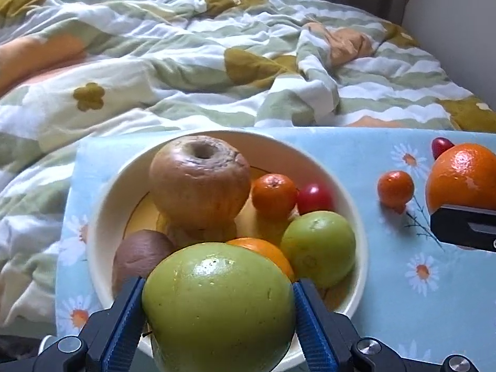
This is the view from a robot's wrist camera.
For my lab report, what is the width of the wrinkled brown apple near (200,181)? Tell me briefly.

Maybe 6.8 centimetres.

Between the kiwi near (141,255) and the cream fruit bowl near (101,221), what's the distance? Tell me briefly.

Somewhere around 4.9 centimetres.

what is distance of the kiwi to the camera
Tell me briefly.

Looks like 19.7 centimetres.

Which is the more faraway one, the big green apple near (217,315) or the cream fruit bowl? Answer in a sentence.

The cream fruit bowl is more distant.

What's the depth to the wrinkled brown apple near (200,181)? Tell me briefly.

Approximately 20.4 centimetres.

